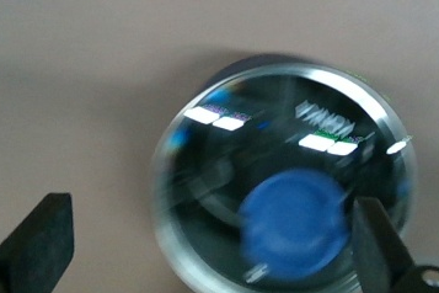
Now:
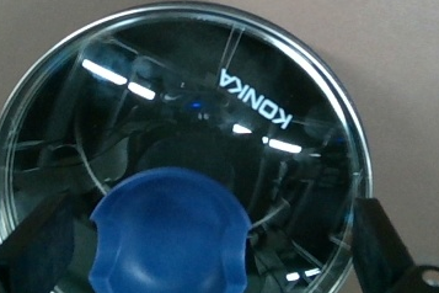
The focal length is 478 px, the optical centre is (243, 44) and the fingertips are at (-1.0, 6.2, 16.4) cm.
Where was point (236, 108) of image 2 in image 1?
[309, 130]
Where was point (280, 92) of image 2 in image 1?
[339, 113]
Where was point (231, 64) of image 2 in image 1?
[301, 101]
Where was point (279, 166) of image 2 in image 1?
[347, 161]
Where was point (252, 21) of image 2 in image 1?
[310, 69]
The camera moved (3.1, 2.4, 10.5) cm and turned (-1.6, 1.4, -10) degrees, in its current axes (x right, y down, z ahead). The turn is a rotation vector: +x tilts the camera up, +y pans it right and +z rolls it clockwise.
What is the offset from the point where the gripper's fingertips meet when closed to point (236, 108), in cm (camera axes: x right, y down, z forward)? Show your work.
Same point in image 1: (309, 130)
Lens distortion: small
Without the rotation = (309, 130) rotated by (1.6, -1.4, 10) degrees = (282, 125)
Parallax in x = 282 - 236 = 46 px
Pixels from centre = 282 - 243 = 39 px
Depth = (focal length · move right - pixels from centre · move ahead) / parallax = (478 · 3.1 - 39 · 10.5) / 46 = (1481.8 - 409.5) / 46 = 1072.3 / 46 = 23.3 cm
Right of the camera = (x - centre x) · depth / focal length = (236 - 243) · 23.3 / 478 = -0.3 cm
Down from the camera = (y - centre y) · depth / focal length = (108 - 44) · 23.3 / 478 = 3.1 cm
Offset = (right, down, depth) - fingertips = (-0.3, 3.1, 23.3) - (-1.0, 6.2, 16.4) = (0.7, -3.1, 6.9) cm
Would closing now pinch that exact spot? no
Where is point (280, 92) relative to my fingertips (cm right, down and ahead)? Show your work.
Same point in image 1: (339, 113)
Lens distortion: small
Without the rotation = (339, 113) rotated by (1.6, -1.4, 10) degrees = (314, 114)
Parallax in x = 314 - 280 = 34 px
Pixels from centre = 314 - 243 = 71 px
Depth = (focal length · move right - pixels from centre · move ahead) / parallax = (478 · 3.1 - 71 · 10.5) / 34 = (1481.8 - 745.5) / 34 = 736.3 / 34 = 21.7 cm
Right of the camera = (x - centre x) · depth / focal length = (280 - 243) · 21.7 / 478 = 1.7 cm
Down from the camera = (y - centre y) · depth / focal length = (92 - 44) · 21.7 / 478 = 2.2 cm
Offset = (right, down, depth) - fingertips = (1.7, 2.2, 21.7) - (-1.0, 6.2, 16.4) = (2.7, -4.0, 5.3) cm
Would closing now pinch that exact spot? no
